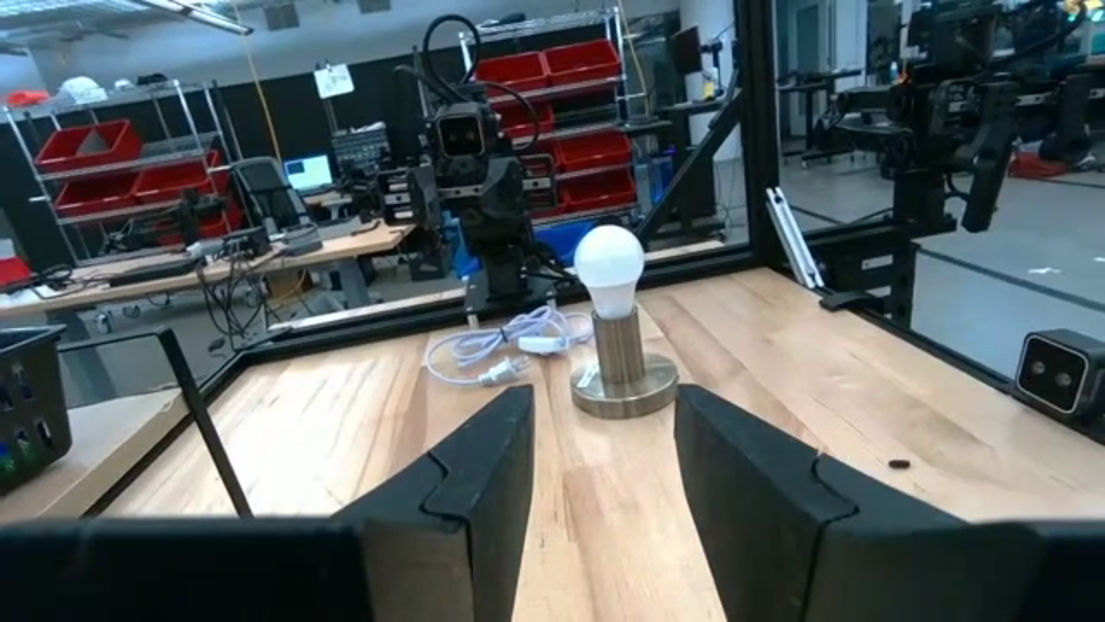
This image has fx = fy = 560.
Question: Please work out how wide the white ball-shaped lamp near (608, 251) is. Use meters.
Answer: Around 0.053 m.

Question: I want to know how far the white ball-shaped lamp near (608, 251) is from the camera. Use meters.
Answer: Around 0.456 m.

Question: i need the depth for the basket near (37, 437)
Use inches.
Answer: Around 9.0 in.

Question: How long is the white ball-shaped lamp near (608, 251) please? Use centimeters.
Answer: Around 7.8 cm.

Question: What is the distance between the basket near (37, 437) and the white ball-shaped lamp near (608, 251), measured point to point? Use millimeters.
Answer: Around 358 mm.

